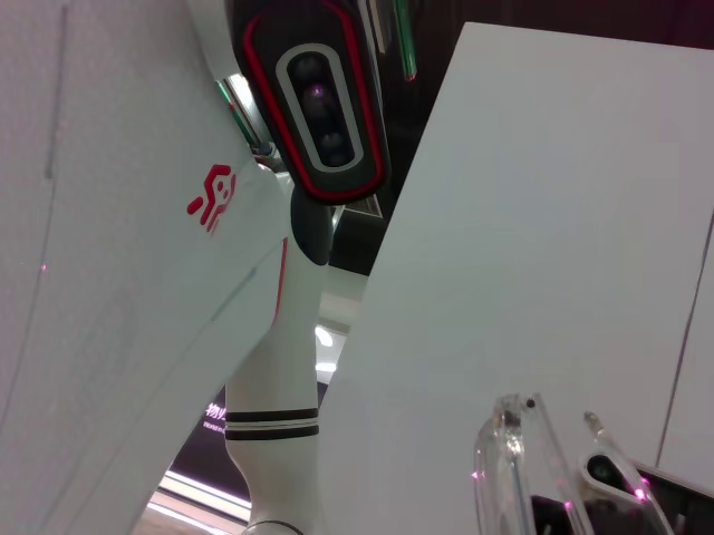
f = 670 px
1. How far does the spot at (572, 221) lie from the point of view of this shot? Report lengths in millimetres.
about 808 millimetres
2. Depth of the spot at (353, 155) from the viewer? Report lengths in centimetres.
about 31.1 centimetres
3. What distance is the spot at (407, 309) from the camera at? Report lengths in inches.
about 32.3 inches
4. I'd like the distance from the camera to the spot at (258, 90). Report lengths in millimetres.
about 260 millimetres
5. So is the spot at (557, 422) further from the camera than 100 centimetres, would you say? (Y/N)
N
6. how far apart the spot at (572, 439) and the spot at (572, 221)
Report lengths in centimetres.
about 25.6 centimetres
